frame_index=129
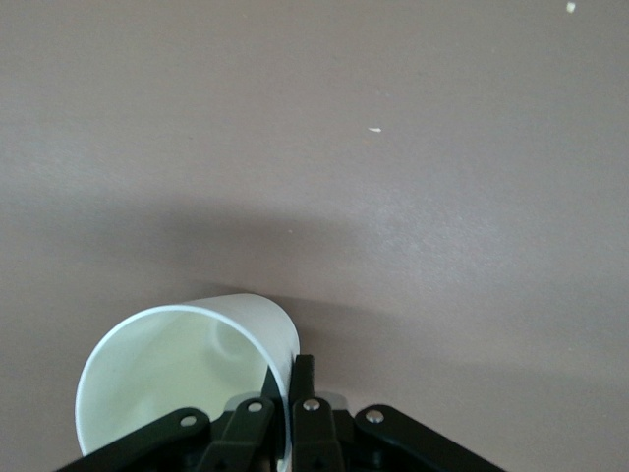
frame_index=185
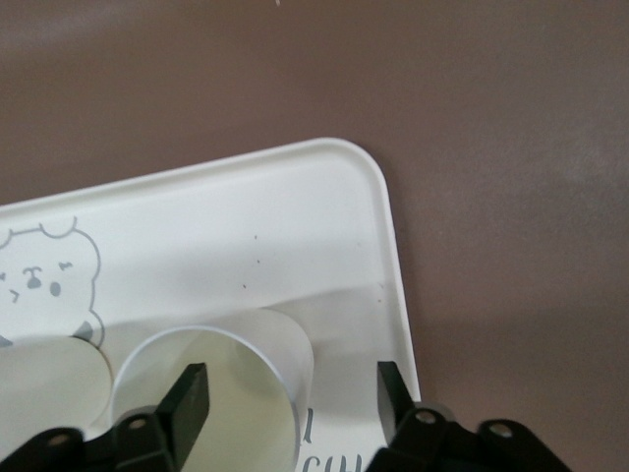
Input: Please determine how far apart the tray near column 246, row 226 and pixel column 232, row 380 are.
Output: 8.9 centimetres.
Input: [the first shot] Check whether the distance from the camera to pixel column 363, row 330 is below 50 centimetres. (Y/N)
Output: Y.
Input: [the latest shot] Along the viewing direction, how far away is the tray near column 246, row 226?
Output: 22.6 centimetres.
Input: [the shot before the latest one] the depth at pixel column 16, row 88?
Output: 21.5 centimetres.
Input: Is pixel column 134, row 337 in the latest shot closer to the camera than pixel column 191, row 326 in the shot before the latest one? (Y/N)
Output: N.
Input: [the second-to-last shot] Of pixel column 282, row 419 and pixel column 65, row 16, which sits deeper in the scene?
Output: Pixel column 65, row 16.
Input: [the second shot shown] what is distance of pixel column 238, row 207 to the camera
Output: 22.7 centimetres.
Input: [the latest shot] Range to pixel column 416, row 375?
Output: 20.5 centimetres.
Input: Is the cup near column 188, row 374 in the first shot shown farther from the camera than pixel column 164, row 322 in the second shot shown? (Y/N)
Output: N.
